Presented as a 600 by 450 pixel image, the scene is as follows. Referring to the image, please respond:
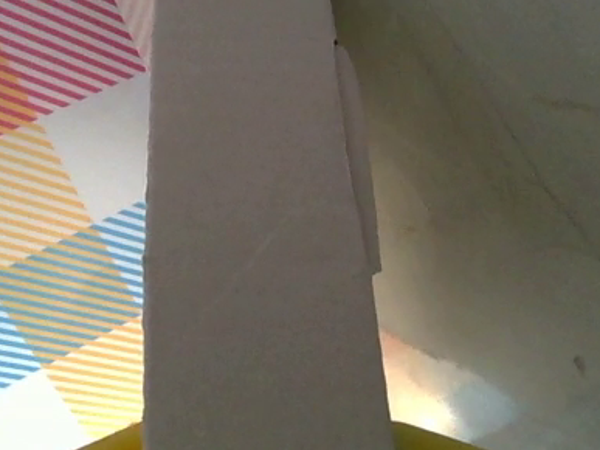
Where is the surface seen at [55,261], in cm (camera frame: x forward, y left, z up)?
(44.8, 18.4, -2.7)

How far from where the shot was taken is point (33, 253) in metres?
0.440

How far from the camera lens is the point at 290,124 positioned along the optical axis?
0.273 feet

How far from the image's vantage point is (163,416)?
0.066m

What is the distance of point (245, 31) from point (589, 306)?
0.242 feet

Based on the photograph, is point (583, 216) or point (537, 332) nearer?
point (583, 216)

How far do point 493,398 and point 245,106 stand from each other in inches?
4.37

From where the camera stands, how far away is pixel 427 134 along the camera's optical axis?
4.99 inches

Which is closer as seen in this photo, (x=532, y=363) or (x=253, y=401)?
(x=253, y=401)

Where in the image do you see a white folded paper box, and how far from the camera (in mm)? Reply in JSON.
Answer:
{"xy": [261, 314], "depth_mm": 71}

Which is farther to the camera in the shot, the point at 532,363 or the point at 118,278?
the point at 118,278

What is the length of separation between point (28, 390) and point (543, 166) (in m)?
0.465

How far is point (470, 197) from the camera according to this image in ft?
0.406

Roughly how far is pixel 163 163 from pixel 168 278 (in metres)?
0.016

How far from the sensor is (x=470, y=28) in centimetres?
10.0

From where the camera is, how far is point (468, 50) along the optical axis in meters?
0.103

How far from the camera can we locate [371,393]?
0.069 metres

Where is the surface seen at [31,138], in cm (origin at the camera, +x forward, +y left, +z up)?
(41.8, 18.9, 6.1)
